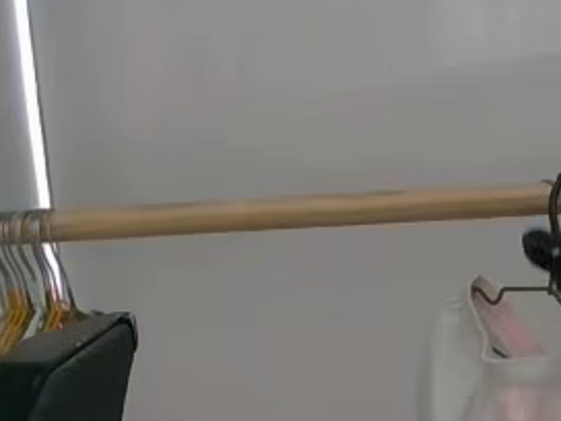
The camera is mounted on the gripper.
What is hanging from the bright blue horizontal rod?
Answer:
The rod is light brown, not blue; hangers hang from it.
I need the actual distance from the spot at x=555, y=376 to the spot at x=483, y=355, not the on-screen one.
Answer:
Roughly 56 mm.
Work out how far the spot at x=555, y=256 is from the wooden rod @ x=285, y=213.
Answer:
Roughly 319 mm.
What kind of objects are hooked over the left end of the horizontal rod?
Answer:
Hangers
Give me the depth of the spot at x=34, y=351.
Answer:
Roughly 85 mm.
distance from camera to the wooden rod @ x=285, y=213?
Answer:
Roughly 787 mm.
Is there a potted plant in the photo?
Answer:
No, there is no potted plant in view.
